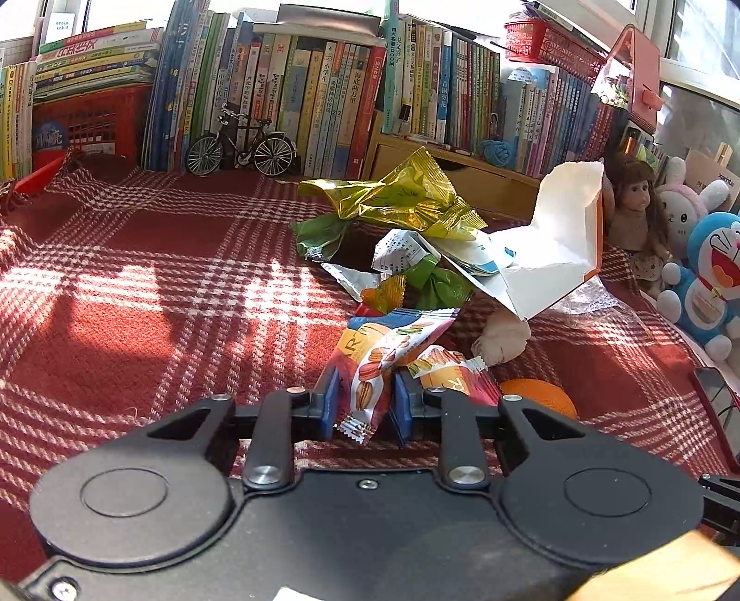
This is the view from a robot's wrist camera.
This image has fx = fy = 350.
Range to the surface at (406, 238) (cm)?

23.7 cm.

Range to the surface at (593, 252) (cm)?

23.2 cm.

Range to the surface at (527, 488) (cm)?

5.3 cm.

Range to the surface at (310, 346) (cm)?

22.2 cm.

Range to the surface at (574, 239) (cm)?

24.9 cm.

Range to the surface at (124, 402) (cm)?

14.7 cm.

